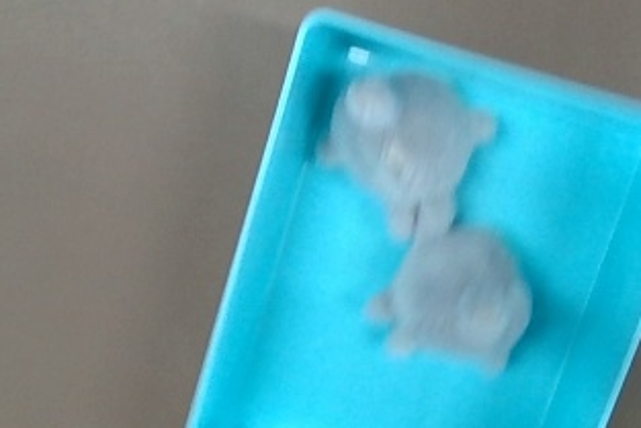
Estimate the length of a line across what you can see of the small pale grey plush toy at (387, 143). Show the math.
Physical size ≈ 9.1 cm
Edge pixels: (332, 117), (461, 179)
Size in the image = √((461 - 332)² + (179 - 117)²) = 143 px
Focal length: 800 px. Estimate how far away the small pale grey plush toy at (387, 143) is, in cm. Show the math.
Distance from the camera = focal length × physical size / size in the image = 800 × 9.1 / 143 = 50.9 cm
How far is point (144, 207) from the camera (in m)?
0.580
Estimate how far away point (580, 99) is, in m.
0.448
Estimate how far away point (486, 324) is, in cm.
48.1
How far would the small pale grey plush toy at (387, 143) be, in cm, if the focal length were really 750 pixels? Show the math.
Distance from the camera = focal length × physical size / size in the image = 750 × 9.1 / 143 = 47.7 cm
